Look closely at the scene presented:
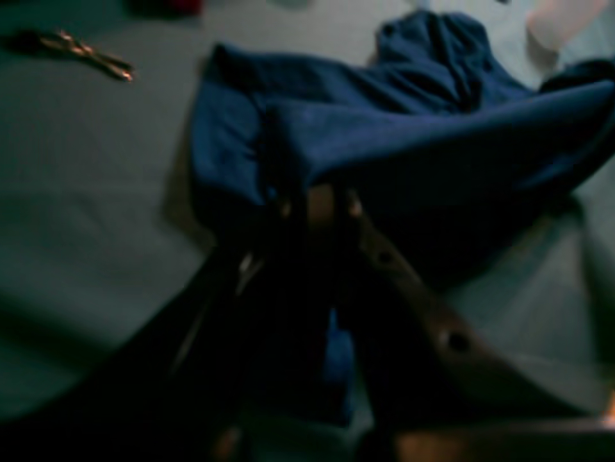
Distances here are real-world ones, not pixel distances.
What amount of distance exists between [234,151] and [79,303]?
153 millimetres

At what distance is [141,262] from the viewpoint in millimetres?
236

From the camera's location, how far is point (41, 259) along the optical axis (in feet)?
0.71

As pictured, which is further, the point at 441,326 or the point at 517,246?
the point at 517,246

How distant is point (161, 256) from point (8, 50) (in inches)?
7.51

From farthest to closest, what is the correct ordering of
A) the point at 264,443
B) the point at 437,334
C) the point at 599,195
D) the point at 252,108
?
1. the point at 599,195
2. the point at 252,108
3. the point at 264,443
4. the point at 437,334

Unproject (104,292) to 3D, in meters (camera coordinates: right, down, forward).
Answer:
(-0.129, 0.039, 0.222)

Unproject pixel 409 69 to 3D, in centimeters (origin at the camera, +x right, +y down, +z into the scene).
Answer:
(10.6, -16.7, 35.9)

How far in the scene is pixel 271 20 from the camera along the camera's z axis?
0.36 metres

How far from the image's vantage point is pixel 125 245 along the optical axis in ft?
0.78

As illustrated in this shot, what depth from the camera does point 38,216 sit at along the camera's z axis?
0.23 meters

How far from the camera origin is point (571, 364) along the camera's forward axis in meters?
0.34

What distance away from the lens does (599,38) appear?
67.5 centimetres

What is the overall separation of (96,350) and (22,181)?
0.12 m

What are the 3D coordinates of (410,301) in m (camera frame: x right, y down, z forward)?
(0.021, 0.014, 0.070)

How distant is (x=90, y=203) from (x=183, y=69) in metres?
0.14

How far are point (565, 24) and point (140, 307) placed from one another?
71.8 cm

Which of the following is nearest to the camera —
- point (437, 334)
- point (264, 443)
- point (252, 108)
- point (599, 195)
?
point (437, 334)

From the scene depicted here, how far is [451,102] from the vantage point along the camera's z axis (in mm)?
370

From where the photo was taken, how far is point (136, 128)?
270 mm

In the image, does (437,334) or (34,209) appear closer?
(437,334)

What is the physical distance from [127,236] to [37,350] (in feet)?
0.27

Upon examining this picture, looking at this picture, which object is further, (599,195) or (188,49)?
(599,195)
